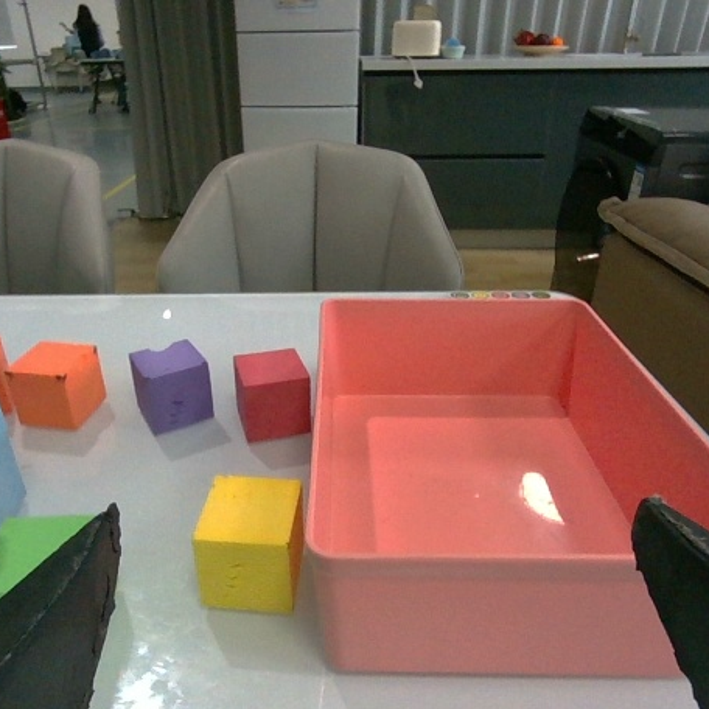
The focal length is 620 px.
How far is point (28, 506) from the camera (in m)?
0.498
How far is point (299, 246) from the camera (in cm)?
106.7
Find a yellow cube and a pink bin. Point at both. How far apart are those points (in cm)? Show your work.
Yellow cube: pixel (249, 527), depth ≈ 37.9 cm
Pink bin: pixel (495, 439), depth ≈ 56.2 cm
Difference in the image plane ≈ 21.1 cm
Depth difference = 56.2 - 37.9 = 18.3 cm
Straight-line distance = sqrt(difference in the image plane^2 + depth difference^2) = sqrt(21.1^2 + 18.3^2) = 27.9 cm
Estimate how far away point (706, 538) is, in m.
0.085
